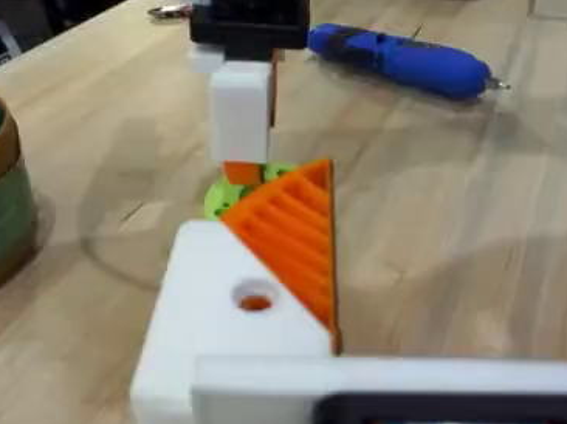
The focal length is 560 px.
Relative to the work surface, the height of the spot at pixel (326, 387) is 8.5 inches.
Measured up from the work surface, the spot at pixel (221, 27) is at 6.5 inches.
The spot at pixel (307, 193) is 7.7 inches above the work surface.
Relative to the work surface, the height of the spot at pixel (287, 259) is 7.9 inches.
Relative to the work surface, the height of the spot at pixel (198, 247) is 8.1 inches.
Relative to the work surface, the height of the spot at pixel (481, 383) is 8.4 inches.
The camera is 11.3 inches above the work surface.
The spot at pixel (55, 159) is 0.0 inches above the work surface.
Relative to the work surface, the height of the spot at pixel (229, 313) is 8.1 inches.
